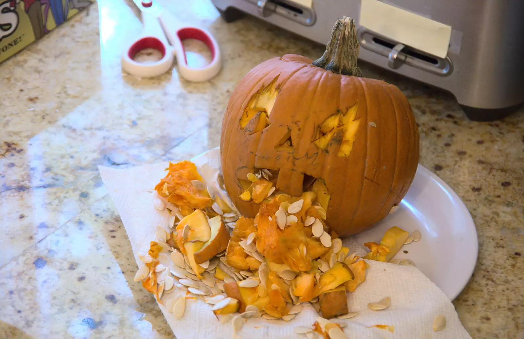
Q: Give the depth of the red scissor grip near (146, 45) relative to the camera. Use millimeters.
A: 913mm or so.
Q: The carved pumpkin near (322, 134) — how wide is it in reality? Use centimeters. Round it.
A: 17cm, roughly.
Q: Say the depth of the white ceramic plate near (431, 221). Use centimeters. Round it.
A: Depth: 70cm.
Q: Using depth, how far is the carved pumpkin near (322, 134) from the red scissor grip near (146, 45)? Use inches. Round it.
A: Just about 14in.
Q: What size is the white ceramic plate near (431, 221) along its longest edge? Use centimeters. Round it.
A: around 26cm
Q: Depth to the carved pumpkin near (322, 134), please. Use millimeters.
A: It's about 624mm away.
